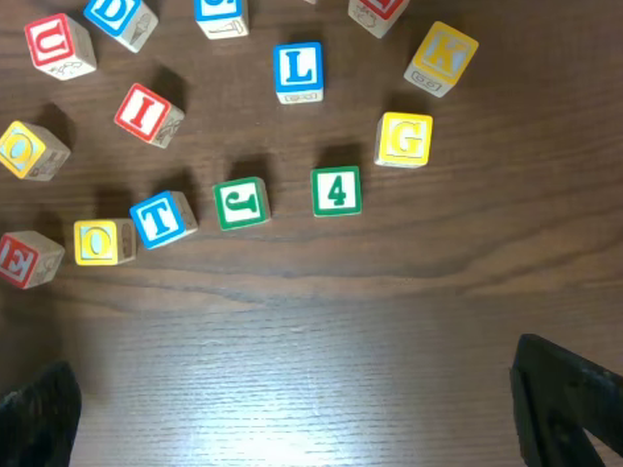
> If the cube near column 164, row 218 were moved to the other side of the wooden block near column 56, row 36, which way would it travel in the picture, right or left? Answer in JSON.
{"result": "left"}
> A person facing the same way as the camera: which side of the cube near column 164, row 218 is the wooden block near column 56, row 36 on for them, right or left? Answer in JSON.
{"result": "left"}
